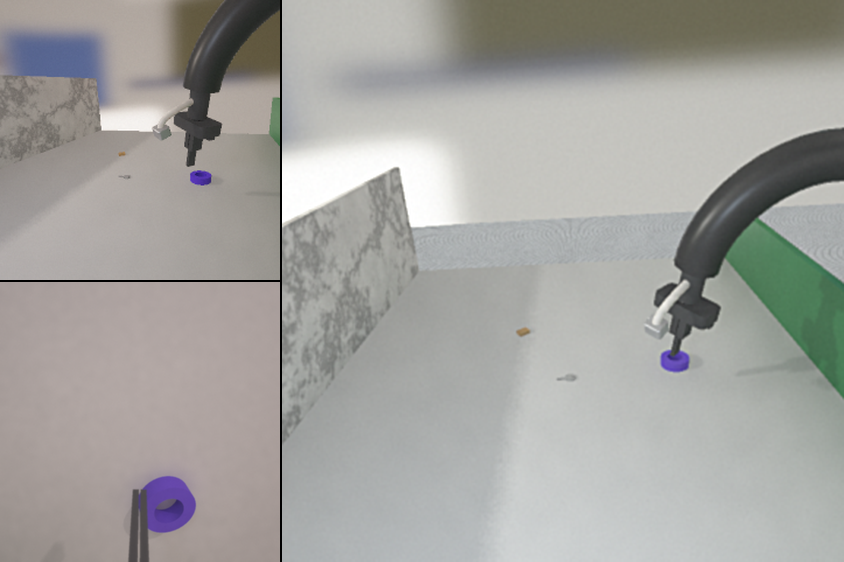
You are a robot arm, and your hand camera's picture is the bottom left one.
Tell me the distance between pixel column 242, row 530 and pixel column 105, row 311. Answer in cm. Just the number.

30.7

Tell me the distance between pixel column 136, row 309 and pixel column 84, row 533. Answer in cm. Just the number.

22.6

Tell me the distance between pixel column 197, row 382 and pixel column 116, row 338. Answer in cm. Just the number.

8.1

